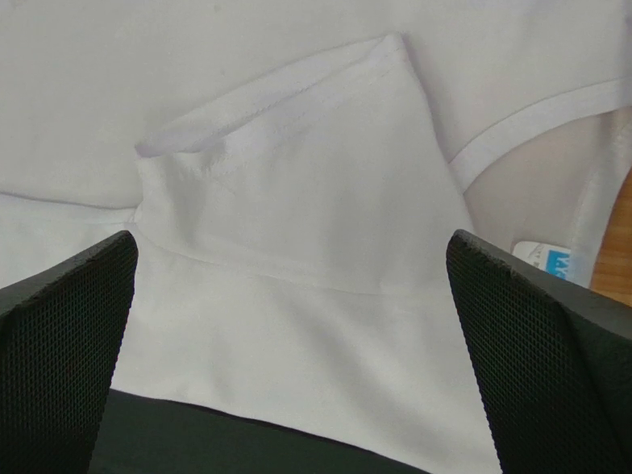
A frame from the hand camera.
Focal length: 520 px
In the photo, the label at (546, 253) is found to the right of the gripper.
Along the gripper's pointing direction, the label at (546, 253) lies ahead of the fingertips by 0.053m.
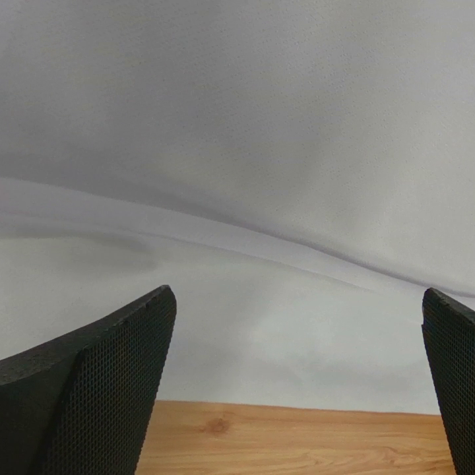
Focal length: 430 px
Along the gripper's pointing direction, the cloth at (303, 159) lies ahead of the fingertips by 0.062m.
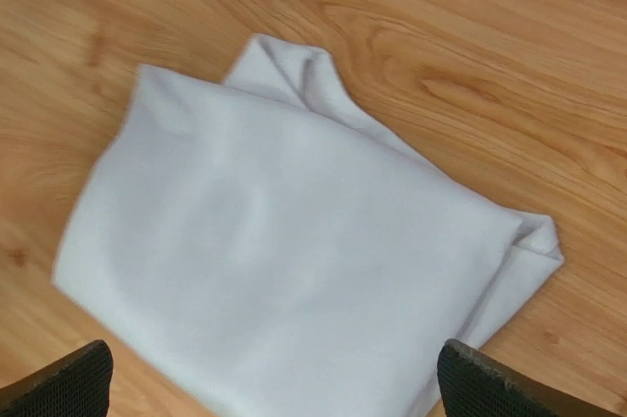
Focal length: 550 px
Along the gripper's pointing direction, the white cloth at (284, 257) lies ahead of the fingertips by 0.137m.
